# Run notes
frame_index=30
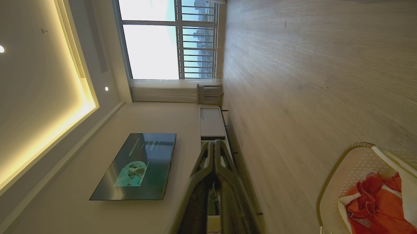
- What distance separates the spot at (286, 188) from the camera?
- 3.3 feet.
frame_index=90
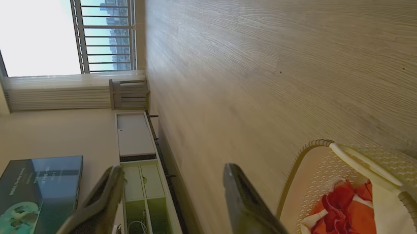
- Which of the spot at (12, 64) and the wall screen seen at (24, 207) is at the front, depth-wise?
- The wall screen seen at (24, 207).
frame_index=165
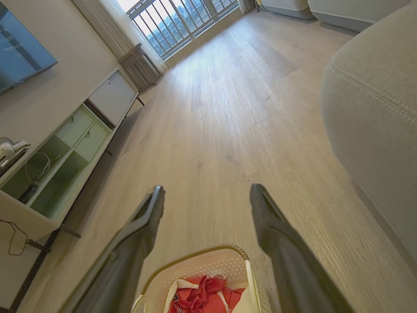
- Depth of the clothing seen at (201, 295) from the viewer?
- 1.7 feet.
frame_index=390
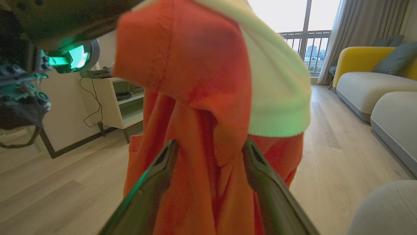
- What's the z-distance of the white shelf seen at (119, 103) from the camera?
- 3.9 feet.
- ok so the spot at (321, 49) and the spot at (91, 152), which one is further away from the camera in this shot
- The spot at (321, 49).
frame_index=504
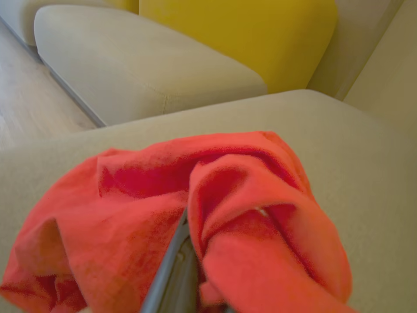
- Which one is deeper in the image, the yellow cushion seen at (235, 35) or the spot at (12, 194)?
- The yellow cushion seen at (235, 35).
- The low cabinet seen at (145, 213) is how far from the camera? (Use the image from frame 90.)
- 5.3 feet.
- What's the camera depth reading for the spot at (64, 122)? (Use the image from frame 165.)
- 4.8 feet.
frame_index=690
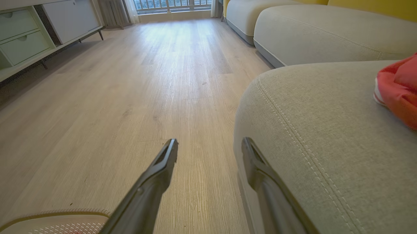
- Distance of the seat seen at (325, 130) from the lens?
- 0.6 feet.
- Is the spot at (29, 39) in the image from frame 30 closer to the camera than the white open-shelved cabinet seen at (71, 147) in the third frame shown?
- No.
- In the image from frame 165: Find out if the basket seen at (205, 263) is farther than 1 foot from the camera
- Yes.
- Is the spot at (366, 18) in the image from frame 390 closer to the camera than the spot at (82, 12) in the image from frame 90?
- Yes.
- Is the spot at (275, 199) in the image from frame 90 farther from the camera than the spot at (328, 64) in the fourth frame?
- No.
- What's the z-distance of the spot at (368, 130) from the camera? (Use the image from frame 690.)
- 0.6 feet.
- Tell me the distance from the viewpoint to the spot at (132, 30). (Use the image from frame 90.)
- 12.3 feet.
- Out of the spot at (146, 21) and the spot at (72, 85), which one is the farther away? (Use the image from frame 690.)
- The spot at (146, 21).
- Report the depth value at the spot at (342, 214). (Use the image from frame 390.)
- 2.1 feet.
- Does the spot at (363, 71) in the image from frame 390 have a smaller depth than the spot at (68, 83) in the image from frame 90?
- Yes.
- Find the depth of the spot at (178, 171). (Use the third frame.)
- 3.8 feet.
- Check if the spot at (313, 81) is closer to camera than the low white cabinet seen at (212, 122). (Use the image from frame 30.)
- Yes.
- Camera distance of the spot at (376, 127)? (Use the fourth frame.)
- 3.9 feet.
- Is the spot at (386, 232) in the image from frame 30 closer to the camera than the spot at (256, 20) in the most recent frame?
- Yes.
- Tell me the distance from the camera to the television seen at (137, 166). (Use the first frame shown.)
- 7.5 feet.
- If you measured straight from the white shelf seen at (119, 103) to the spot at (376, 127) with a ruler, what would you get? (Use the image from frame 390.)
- 6.5 feet.
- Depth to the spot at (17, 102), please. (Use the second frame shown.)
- 11.8 feet.
